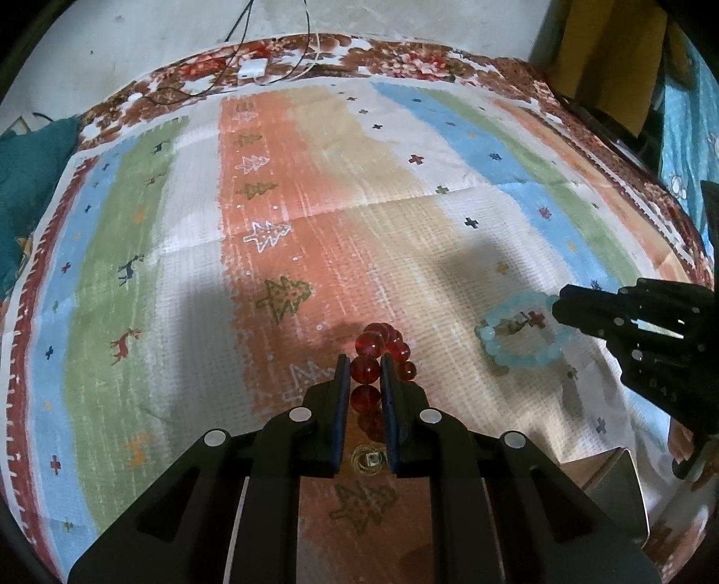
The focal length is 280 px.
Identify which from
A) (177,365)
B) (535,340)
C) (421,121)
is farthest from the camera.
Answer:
(421,121)

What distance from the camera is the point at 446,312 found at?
20.4cm

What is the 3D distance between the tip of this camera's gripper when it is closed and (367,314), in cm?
6.9

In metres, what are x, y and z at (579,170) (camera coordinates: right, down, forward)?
(0.485, -0.285, 0.429)

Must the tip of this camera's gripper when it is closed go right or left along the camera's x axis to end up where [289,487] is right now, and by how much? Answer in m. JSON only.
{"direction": "left", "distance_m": 0.017}

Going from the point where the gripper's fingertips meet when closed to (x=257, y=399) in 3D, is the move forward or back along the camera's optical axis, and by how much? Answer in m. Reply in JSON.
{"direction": "forward", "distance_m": 0.025}

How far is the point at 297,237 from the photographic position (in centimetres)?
22.7

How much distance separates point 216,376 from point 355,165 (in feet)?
0.846

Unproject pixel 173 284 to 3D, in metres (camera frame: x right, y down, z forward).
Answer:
(-0.157, -0.011, 0.189)

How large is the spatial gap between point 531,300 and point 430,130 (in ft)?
1.009

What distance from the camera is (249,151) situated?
0.971ft

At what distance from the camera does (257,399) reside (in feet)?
0.511

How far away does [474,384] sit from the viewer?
0.575 feet

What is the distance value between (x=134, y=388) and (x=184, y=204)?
0.192m

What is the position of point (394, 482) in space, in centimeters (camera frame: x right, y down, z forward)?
(1.8, 11.1, 13.8)

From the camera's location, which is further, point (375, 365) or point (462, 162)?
point (462, 162)

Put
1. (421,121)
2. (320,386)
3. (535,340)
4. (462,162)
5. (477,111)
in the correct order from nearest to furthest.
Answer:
1. (320,386)
2. (535,340)
3. (462,162)
4. (421,121)
5. (477,111)

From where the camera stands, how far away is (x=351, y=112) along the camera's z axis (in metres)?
0.378

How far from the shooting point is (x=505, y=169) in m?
0.334

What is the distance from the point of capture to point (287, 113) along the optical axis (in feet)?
1.179

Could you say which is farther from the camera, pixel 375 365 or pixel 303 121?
pixel 303 121

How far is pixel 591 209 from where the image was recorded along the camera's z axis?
338 mm

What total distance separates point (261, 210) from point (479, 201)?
0.761 ft

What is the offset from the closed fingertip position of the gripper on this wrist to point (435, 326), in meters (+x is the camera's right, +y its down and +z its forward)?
(0.053, -0.013, 0.066)

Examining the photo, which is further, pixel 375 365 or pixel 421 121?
pixel 421 121

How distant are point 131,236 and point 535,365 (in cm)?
39.9

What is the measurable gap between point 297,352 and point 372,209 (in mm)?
153
